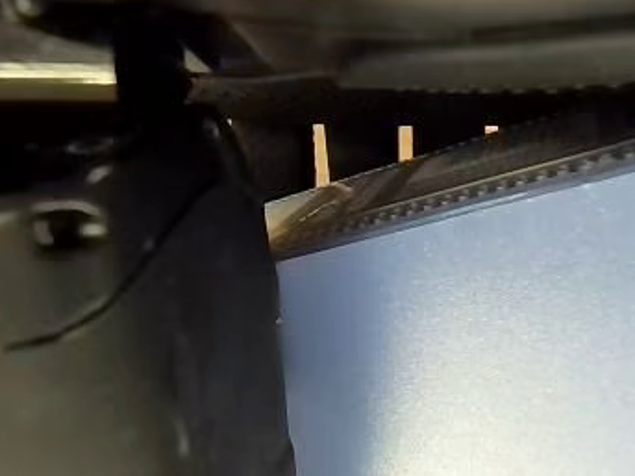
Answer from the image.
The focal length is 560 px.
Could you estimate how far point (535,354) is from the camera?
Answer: About 72 millimetres
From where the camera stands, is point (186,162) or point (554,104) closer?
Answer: Point (186,162)
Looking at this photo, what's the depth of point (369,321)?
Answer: About 76 millimetres
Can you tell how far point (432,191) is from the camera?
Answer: About 77 millimetres
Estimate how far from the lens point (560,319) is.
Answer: About 70 millimetres
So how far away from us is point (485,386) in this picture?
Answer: About 75 millimetres
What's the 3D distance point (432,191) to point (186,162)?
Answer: About 35 millimetres
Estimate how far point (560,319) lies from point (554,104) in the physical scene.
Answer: About 34 millimetres
